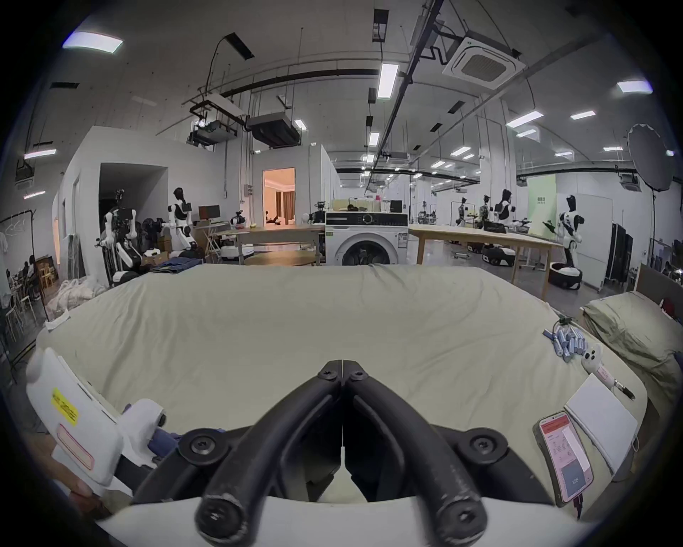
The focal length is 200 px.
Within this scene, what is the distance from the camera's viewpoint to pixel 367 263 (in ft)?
4.821

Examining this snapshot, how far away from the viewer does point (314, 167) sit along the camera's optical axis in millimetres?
5726

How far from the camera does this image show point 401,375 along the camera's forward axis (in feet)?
1.005

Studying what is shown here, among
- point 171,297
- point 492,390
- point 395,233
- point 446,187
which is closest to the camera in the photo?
point 492,390

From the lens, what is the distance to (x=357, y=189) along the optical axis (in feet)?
25.759

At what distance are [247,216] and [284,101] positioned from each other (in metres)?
4.563

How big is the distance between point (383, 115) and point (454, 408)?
9.407 m

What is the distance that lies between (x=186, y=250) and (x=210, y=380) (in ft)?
12.585

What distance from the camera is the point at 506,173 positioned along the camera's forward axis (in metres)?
4.365

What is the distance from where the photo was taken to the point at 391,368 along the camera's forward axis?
0.325 meters

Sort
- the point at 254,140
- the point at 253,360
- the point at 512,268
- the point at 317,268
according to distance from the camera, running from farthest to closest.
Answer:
the point at 254,140 → the point at 512,268 → the point at 317,268 → the point at 253,360

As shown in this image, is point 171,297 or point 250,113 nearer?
point 171,297

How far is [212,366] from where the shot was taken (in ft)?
1.000

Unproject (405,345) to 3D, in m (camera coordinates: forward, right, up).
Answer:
(0.384, 0.131, -0.146)

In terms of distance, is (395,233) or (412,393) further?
(395,233)

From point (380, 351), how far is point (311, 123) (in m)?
9.622

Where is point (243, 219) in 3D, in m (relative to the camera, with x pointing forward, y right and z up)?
(3.620, -1.936, 1.062)

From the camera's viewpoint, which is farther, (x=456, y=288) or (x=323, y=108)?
(x=323, y=108)

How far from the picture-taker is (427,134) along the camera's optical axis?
7.293 metres

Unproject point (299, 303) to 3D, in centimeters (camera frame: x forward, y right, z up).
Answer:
(58.0, -12.3, -8.7)

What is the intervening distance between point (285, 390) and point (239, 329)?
22.8 cm

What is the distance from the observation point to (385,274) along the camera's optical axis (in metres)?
0.839

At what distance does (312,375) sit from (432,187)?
336.97 inches
